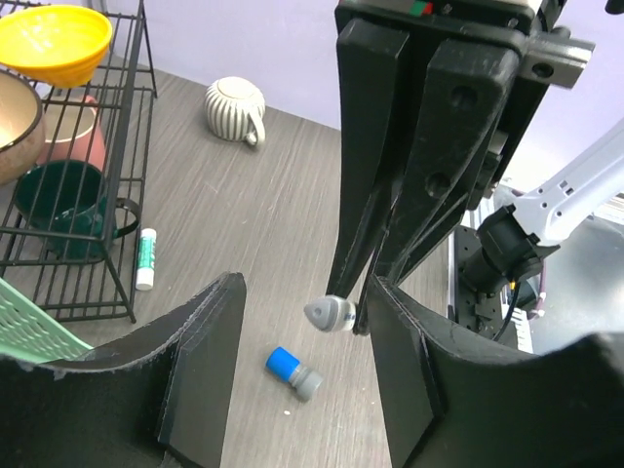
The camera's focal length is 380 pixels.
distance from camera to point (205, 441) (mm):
95
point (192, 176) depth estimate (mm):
587
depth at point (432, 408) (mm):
71
